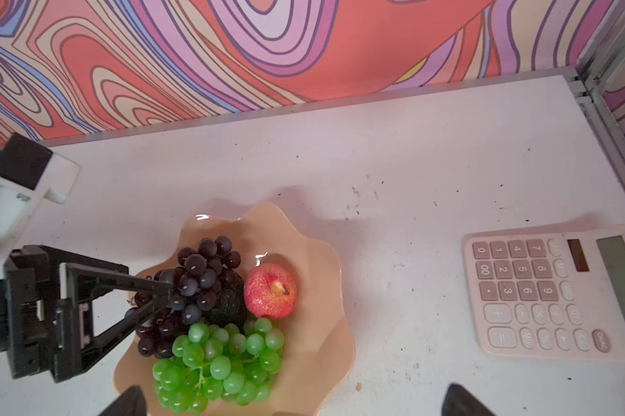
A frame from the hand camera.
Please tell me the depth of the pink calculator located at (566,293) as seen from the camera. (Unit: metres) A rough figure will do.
0.32 m
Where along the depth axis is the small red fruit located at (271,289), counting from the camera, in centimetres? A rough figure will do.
34 cm
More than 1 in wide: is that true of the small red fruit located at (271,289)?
yes
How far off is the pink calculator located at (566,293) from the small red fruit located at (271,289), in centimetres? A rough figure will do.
31 cm
